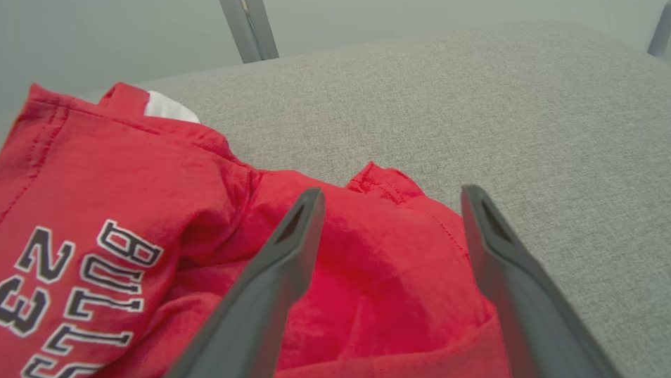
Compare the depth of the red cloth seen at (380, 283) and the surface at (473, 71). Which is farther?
surface at (473, 71)

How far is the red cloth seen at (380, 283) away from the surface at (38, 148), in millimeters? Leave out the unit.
166

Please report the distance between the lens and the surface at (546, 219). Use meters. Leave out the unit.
0.181

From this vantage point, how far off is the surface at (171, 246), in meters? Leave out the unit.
0.156

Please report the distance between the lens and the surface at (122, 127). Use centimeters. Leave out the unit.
17.9

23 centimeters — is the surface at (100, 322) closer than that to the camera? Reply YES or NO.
YES

